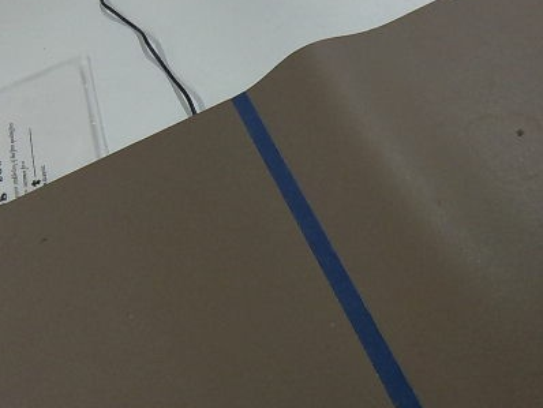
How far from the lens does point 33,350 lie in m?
0.328

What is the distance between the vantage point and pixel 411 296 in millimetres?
290

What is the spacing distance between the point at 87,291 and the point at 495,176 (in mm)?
219

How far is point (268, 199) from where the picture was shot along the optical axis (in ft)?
1.123

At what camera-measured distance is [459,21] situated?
1.247ft

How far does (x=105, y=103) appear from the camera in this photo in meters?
0.577

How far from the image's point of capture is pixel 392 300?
0.957ft

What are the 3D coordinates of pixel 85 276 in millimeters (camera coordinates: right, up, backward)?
(-98, -39, -346)

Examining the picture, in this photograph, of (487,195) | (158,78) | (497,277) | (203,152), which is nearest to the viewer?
(497,277)

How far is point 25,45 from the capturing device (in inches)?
25.69

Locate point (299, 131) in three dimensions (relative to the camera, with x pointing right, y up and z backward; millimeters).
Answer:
(16, 41, -362)

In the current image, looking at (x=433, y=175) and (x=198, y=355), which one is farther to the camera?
(x=433, y=175)

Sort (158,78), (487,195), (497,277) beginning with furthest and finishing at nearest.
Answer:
(158,78) → (487,195) → (497,277)

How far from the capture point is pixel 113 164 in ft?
1.265

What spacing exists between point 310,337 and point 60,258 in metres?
0.151

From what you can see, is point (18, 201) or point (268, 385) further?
point (18, 201)

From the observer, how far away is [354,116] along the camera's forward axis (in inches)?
14.11

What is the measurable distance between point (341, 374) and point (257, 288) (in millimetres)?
62

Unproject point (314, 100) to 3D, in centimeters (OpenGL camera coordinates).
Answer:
(2.5, 6.0, -37.1)

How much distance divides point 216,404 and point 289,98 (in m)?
0.181

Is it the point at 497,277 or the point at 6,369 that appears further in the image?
the point at 6,369

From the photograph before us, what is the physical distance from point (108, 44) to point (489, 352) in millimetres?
485

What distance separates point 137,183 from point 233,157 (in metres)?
0.058
